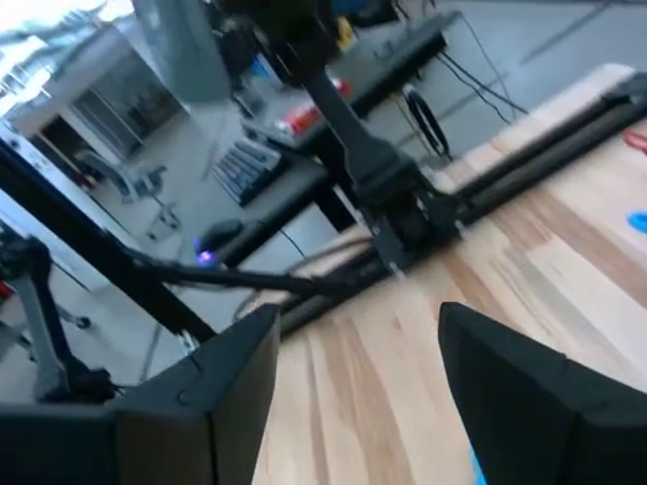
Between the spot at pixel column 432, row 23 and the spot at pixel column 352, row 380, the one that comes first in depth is the spot at pixel column 352, row 380.
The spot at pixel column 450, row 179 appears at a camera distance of 72.9cm.
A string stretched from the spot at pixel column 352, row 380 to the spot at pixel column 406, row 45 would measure 72.8cm.
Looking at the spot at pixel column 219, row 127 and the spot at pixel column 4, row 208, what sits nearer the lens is the spot at pixel column 4, row 208.
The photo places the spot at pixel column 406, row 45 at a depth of 93.7cm.
